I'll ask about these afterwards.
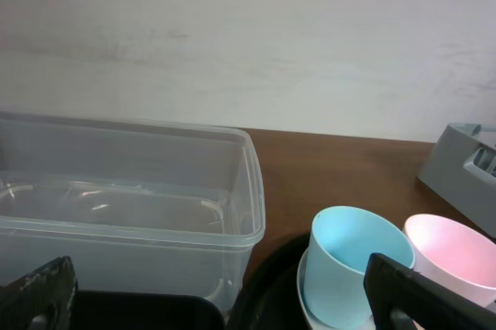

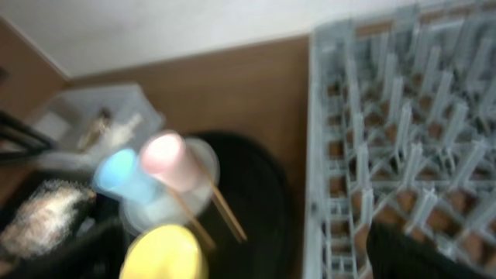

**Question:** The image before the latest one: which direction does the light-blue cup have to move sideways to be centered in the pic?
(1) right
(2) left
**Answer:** 2

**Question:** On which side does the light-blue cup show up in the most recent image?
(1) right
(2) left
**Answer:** 2

